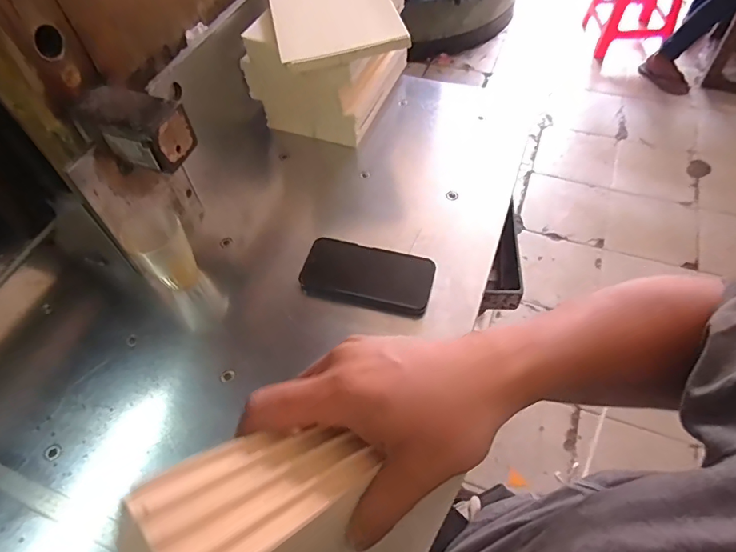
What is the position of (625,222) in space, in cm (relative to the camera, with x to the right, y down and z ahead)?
(85.2, -17.6, 155.1)

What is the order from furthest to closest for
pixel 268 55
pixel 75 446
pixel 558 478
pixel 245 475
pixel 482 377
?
1. pixel 558 478
2. pixel 268 55
3. pixel 75 446
4. pixel 482 377
5. pixel 245 475

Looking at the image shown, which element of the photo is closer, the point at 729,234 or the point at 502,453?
the point at 502,453

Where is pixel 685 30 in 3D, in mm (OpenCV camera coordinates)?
(1196, -927, 1764)

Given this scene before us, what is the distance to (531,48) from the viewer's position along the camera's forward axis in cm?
203.9

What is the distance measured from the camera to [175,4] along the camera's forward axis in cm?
59.3

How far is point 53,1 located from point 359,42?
327 millimetres

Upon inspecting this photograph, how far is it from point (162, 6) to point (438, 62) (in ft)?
5.469

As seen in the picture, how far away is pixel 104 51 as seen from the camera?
512 mm

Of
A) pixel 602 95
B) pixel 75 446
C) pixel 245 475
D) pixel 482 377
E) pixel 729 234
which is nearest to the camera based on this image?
pixel 245 475

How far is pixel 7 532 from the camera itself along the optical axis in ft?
1.486

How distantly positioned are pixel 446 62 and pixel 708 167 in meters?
1.081

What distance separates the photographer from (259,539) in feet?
0.646

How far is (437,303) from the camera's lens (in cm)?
57.7

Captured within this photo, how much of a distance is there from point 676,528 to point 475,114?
6.023ft

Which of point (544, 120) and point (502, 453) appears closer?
point (502, 453)

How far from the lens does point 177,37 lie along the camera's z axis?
0.609 metres

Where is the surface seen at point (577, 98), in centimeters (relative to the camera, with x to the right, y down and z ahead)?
(83.9, -71.1, 187.7)

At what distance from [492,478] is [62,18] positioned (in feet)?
4.107

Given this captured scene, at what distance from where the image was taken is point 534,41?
2.063 m

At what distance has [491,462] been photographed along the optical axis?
120.0 centimetres

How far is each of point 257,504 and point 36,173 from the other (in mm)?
644

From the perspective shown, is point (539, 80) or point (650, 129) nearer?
point (650, 129)
